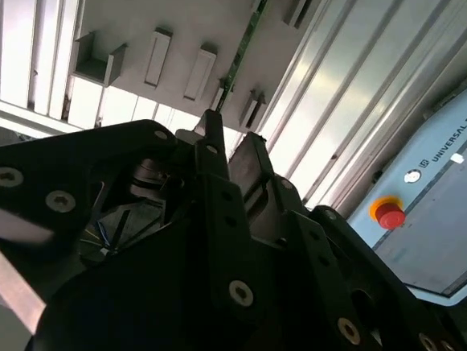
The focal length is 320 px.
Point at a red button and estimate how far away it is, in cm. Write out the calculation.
Pixel: (390, 216)
Opposite edges: (384, 204), (396, 227)
Size in pixels = sqrt((396 - 384)^2 + (227 - 204)^2) = 26 px
Real size: about 2.8 cm
Distance from the camera = focal length * real size / size in pixels = 320 * 2.8 / 26 = 34.5 cm
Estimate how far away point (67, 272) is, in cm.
6.8
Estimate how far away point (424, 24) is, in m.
0.30
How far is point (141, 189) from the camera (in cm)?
10.9
